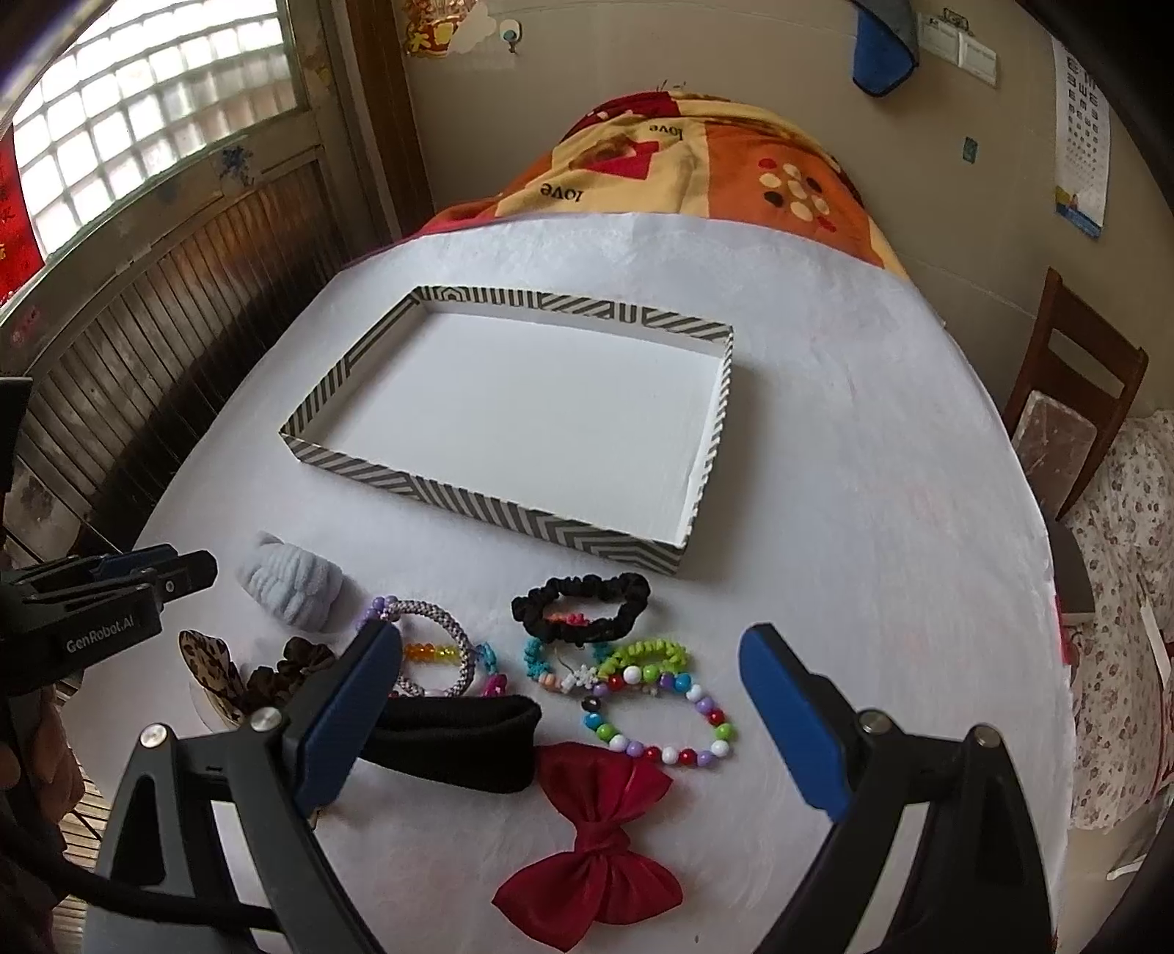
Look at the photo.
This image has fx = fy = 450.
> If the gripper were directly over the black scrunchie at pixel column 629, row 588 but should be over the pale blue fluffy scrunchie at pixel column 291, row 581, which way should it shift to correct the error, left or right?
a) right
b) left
b
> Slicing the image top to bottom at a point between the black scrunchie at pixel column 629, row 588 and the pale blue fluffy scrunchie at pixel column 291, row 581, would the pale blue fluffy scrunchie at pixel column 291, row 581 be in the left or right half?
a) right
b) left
b
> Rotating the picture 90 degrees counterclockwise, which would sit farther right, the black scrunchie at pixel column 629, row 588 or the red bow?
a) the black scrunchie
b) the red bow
b
